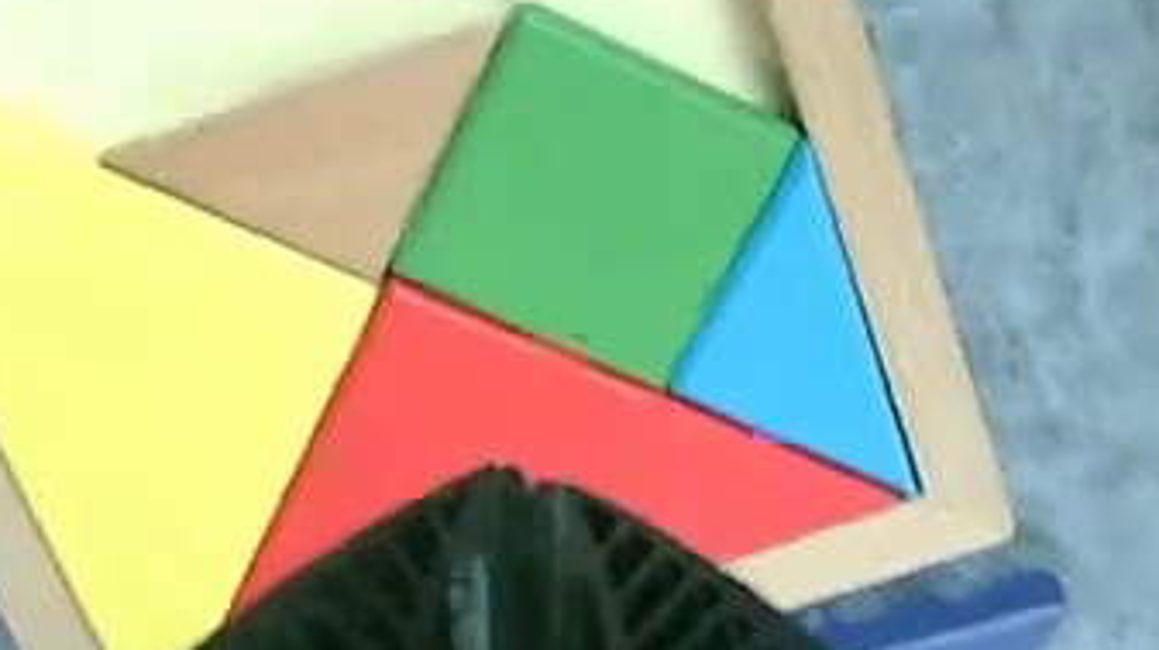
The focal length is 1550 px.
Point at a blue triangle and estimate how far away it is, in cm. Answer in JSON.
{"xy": [782, 359], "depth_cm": 18.3}
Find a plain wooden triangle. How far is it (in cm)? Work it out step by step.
Pixel: (325, 163)
Edges: (301, 86), (367, 278)
Size in pixels = √((367 − 301)² + (278 − 86)²) = 203 px
Physical size ≈ 2.3 cm
Distance = focal length × physical size / size in pixels = 1550 × 2.3 / 203 = 17.6 cm
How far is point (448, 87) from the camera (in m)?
0.17
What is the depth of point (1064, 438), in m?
0.20
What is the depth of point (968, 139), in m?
0.19
